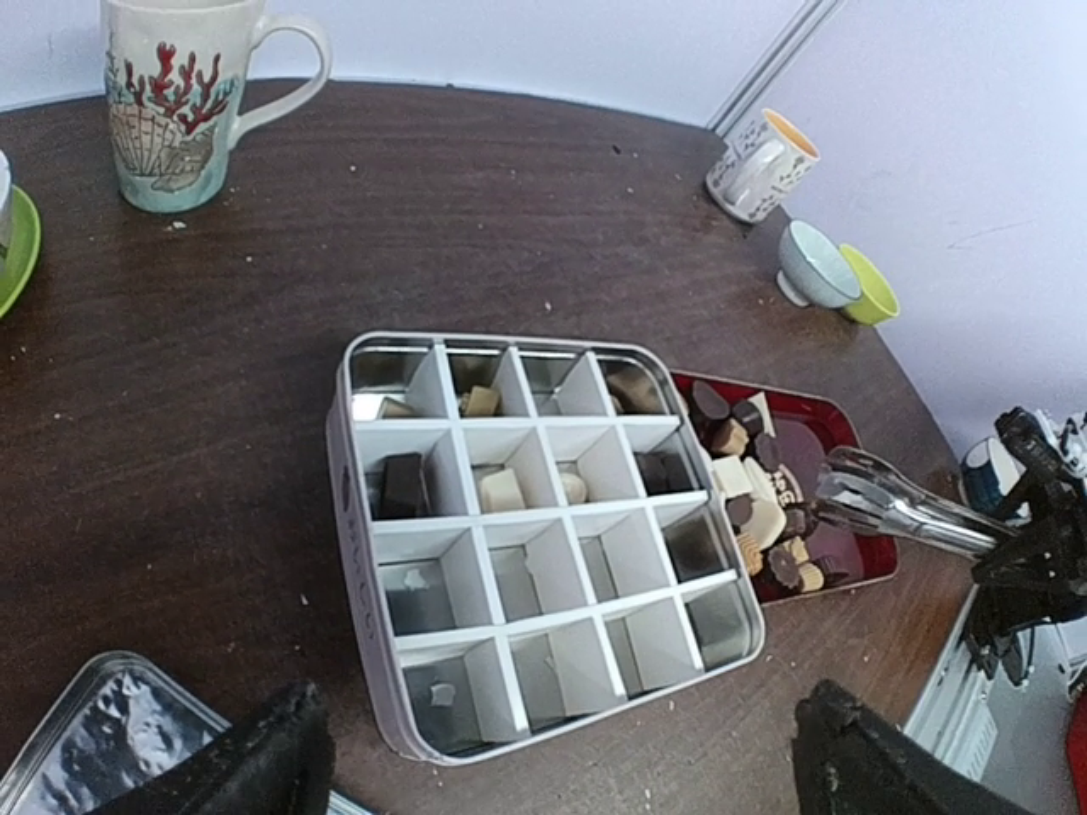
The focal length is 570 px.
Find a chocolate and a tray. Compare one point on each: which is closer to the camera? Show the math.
Chocolate: at (401, 501), depth ~ 24.2 cm
Tray: at (515, 627), depth ~ 21.3 cm
Depths: 21.3 < 24.2
Answer: tray
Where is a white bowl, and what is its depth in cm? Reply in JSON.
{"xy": [817, 275], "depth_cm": 52.2}
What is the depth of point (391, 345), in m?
0.25
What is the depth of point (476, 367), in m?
0.29
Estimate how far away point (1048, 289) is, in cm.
52.8
